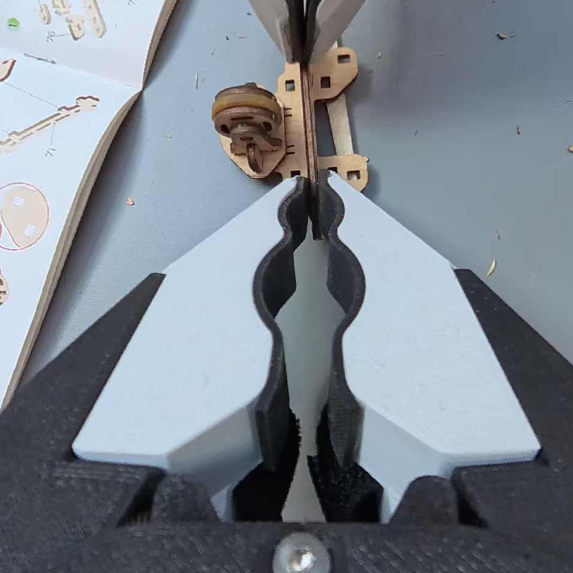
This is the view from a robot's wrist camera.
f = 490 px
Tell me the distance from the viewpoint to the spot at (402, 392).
Approximately 2.9 inches
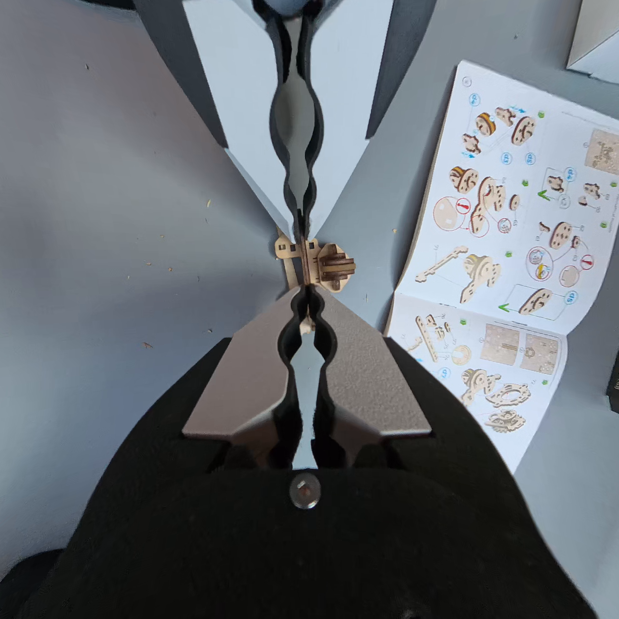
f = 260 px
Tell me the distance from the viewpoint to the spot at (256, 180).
Approximately 4.7 inches
